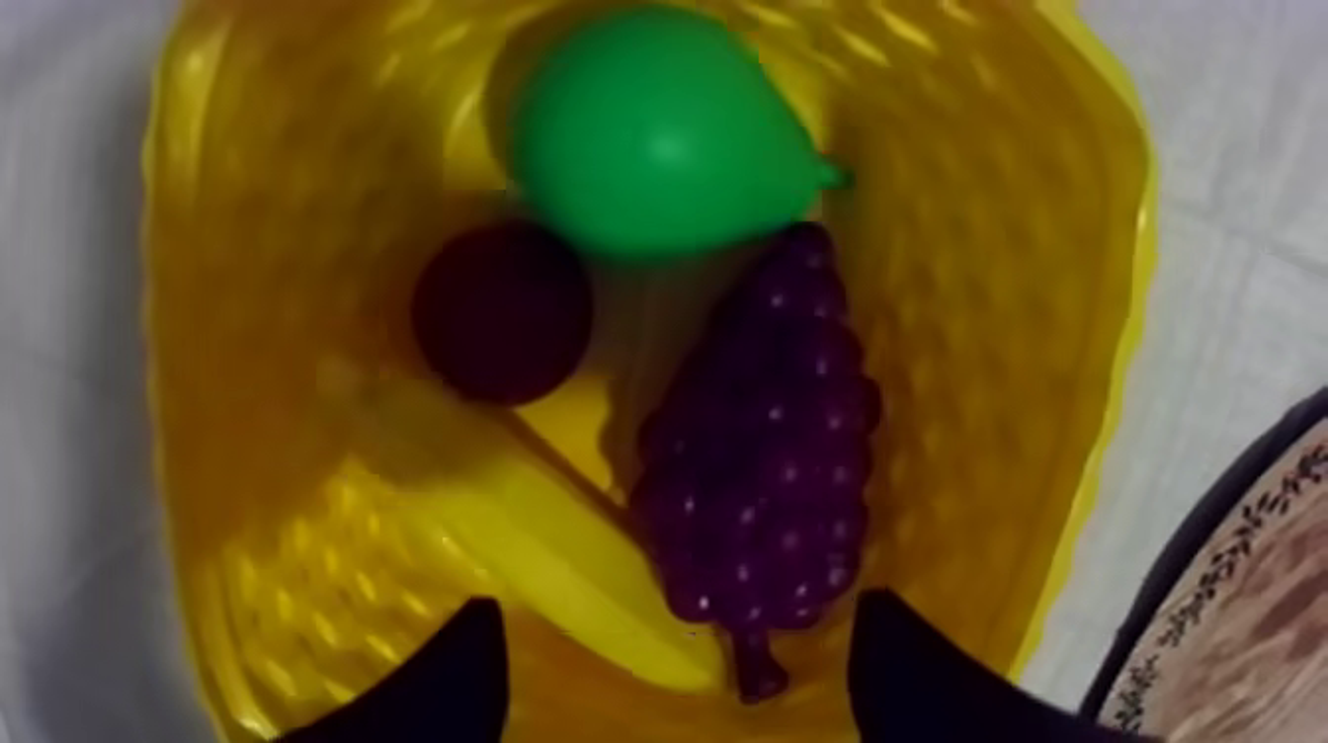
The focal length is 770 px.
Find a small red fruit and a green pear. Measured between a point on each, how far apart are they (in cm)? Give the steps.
Small red fruit: at (500, 309), depth ≈ 21.1 cm
Green pear: at (653, 131), depth ≈ 16.9 cm
Offset across the image ≈ 5.7 cm
Depth offset = 21.1 - 16.9 = 4.2 cm
Straight-line distance = sqrt(offset across the image^2 + depth offset^2) = sqrt(5.7^2 + 4.2^2) = 7.1 cm
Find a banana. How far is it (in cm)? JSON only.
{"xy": [536, 548], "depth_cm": 21.8}
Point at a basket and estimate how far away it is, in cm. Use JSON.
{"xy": [277, 238], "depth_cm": 16.6}
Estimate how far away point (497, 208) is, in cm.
21.7
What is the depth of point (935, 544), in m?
0.18
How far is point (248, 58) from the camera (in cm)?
13.1
